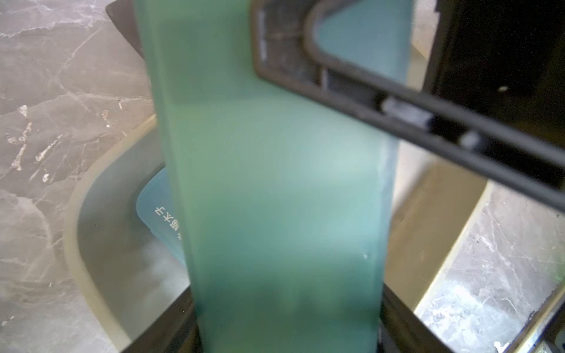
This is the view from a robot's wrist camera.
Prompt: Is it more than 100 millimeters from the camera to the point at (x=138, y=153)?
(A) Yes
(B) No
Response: (A)

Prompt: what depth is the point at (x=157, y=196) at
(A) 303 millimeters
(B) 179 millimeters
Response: (B)

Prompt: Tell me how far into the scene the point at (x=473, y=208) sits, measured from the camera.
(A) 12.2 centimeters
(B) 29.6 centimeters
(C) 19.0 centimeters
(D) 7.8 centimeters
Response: (C)

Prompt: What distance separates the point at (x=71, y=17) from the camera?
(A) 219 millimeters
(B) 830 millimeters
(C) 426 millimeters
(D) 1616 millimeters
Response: (A)

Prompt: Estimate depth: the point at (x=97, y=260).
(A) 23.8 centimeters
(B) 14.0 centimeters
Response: (B)

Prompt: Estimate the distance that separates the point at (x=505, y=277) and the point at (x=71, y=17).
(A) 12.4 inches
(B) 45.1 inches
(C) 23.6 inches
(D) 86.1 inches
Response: (C)

